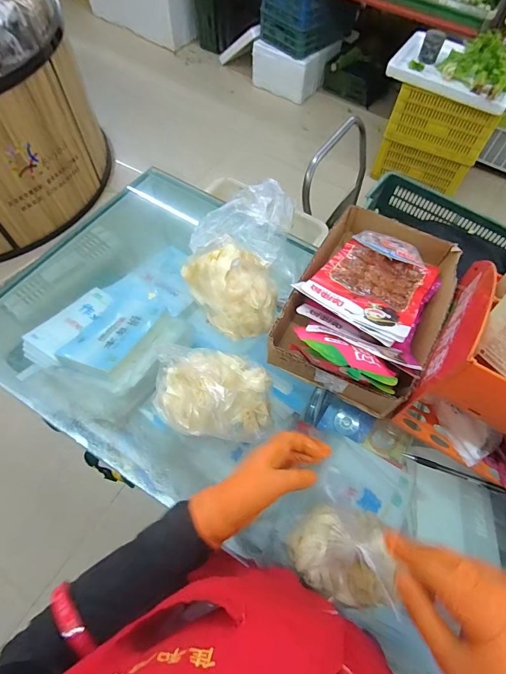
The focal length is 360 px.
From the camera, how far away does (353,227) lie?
28.63 inches

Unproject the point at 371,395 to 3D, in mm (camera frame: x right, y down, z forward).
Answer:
(186, 91, 552)

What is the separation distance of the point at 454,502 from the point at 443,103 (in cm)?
200.0

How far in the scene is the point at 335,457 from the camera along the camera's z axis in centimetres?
60.6

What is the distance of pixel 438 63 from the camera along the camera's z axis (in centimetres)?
181.8

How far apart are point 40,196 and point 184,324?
144.3 cm

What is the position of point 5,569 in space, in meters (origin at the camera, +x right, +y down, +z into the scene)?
(-0.982, 0.927, 1.473)

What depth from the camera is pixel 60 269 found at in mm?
1073

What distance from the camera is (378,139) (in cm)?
236.8

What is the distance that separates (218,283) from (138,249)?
615 millimetres

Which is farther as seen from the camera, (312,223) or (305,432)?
(312,223)

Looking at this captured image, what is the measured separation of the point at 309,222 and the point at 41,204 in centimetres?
138.8

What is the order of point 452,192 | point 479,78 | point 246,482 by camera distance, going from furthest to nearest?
point 452,192
point 479,78
point 246,482

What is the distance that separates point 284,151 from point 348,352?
2.433 meters

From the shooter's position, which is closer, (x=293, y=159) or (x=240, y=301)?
(x=240, y=301)

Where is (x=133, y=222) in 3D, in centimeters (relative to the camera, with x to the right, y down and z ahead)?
(-35.6, -34.7, 110.7)

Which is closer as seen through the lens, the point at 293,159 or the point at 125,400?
the point at 125,400

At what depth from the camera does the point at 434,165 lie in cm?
206.3

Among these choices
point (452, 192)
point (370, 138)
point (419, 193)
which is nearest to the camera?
point (419, 193)

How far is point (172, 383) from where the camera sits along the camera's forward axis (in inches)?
21.45

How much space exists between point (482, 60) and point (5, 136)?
2.282m

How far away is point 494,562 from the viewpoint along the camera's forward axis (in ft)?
1.825

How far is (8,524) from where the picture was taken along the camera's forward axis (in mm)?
1538
